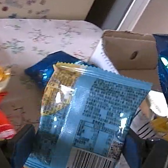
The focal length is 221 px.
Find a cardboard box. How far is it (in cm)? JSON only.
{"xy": [127, 53], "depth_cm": 37.3}
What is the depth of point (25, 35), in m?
0.396
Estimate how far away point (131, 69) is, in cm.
41.4
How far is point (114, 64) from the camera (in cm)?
37.8
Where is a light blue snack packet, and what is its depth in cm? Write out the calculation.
Pixel: (88, 123)
Endpoints: (40, 115), (124, 139)
Size in the image = sqrt((124 - 40)^2 + (139 - 115)^2) = 87 px
Real size: about 5.2 cm
Distance from the camera = focal length * real size / size in the image = 221 * 5.2 / 87 = 13.2 cm
